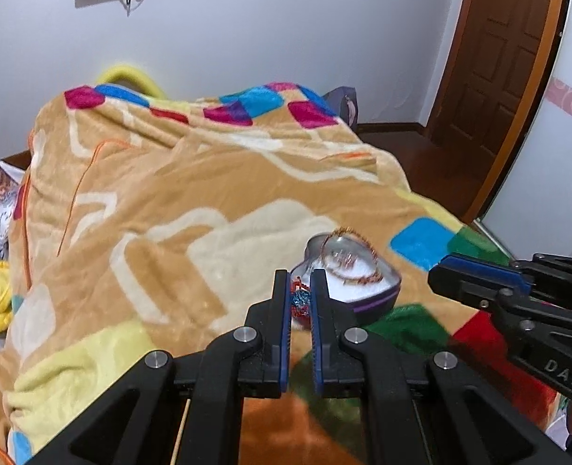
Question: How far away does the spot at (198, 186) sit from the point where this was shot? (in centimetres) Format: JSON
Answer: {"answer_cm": 33.2}

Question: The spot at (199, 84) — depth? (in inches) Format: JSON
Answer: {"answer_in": 48.0}

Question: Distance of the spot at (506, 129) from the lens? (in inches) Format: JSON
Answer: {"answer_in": 51.5}

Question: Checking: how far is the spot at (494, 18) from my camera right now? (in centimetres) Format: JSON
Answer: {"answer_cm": 106.3}

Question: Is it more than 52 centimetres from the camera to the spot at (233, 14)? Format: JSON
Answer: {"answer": true}

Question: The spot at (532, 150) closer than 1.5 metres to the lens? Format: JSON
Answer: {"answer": true}

